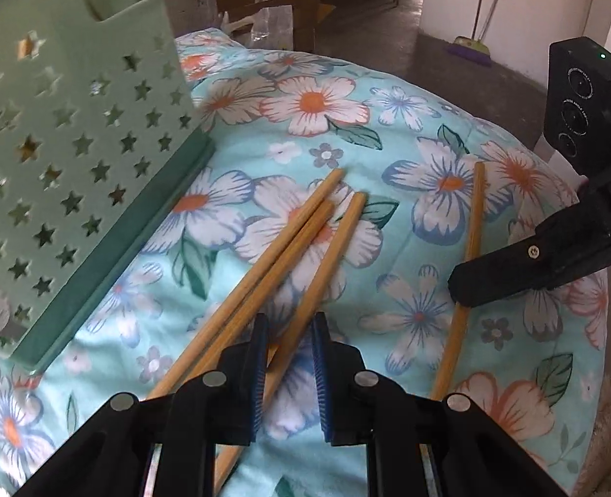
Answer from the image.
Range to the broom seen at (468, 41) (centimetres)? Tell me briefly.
Looking through the camera, the broom seen at (468, 41) is about 153 centimetres away.
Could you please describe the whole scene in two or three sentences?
Several thin wooden sticks lie on a light blue cloth printed with flowers, next to a green plastic basket with cut-out holes. Black gripper fingers reach in from the bottom of the view, and another black mechanical part reaches in from the right. A floor and a broom can be seen in the background.
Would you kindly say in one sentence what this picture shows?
It shows black robotic grippers over wooden sticks on a floral cloth, with a green plastic basket beside them.
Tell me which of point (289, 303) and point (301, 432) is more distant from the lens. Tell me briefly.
As for point (289, 303) and point (301, 432), the farther away is point (289, 303).
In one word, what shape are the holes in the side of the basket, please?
Star
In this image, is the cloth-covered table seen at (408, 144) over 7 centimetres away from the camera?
Yes.
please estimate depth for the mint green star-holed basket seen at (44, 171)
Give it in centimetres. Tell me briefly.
The mint green star-holed basket seen at (44, 171) is at a depth of 8 centimetres.
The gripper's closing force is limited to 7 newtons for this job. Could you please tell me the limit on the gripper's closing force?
7 newtons
